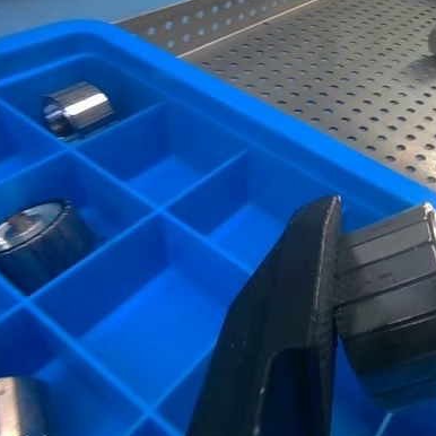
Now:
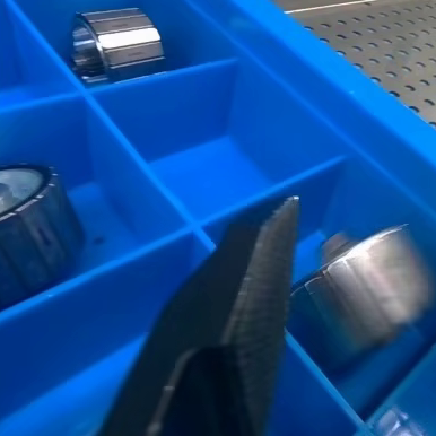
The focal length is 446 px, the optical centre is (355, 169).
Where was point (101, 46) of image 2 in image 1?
[68, 114]
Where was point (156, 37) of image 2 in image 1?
[104, 99]
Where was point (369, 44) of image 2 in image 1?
[271, 58]
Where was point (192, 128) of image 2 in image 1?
[145, 154]
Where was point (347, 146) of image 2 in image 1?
[245, 143]
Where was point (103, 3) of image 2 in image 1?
[61, 84]
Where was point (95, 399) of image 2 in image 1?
[125, 320]
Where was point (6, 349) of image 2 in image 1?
[72, 291]
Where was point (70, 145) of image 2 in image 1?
[68, 183]
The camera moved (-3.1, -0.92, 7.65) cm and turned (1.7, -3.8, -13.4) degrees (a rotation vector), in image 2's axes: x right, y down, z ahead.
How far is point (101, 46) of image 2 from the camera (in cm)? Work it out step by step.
Match in image 1: (68, 114)
Lens distortion: small
Without the rotation = (68, 114) rotated by (-1.7, 3.8, 13.4) degrees = (127, 70)
Parallax in x = 127 - 101 = 26 px
Pixels from centre = 127 - 355 = -228 px
Depth = (focal length * move right - pixels from centre * move ahead) / parallax = (446 * (-3.1) - (-228) * 7.65) / 26 = (-1382.6 - (-1744.2)) / 26 = 361.6 / 26 = 13.9 cm
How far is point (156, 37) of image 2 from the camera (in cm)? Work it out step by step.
Match in image 1: (104, 99)
Lens distortion: small
Without the rotation = (104, 99) rotated by (-1.7, 3.8, 13.4) degrees = (163, 64)
Parallax in y = 64 - 37 = 27 px
Pixels from centre = 64 - 169 = -105 px
Depth = (focal length * move down - pixels from centre * move ahead) / parallax = (446 * (-0.92) - (-105) * 7.65) / 27 = (-410.32 - (-803.25)) / 27 = 392.93 / 27 = 14.6 cm
